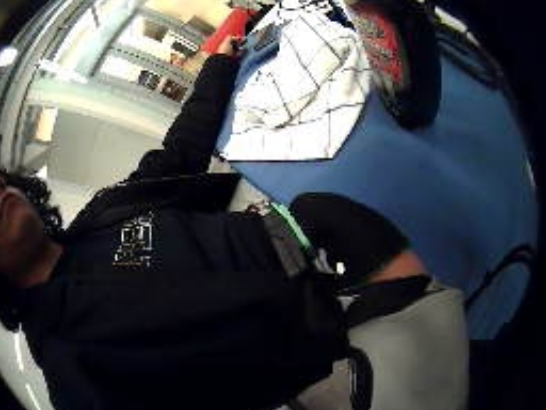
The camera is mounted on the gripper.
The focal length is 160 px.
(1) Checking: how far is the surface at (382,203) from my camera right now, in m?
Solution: 0.166 m, roughly.
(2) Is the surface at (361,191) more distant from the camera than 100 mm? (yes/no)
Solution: Yes
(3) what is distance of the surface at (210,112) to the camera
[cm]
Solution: It's roughly 34.5 cm from the lens.
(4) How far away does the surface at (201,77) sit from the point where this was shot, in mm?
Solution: That's 342 mm.
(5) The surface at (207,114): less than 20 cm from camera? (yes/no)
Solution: No
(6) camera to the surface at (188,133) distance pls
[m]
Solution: Its depth is about 0.334 m.
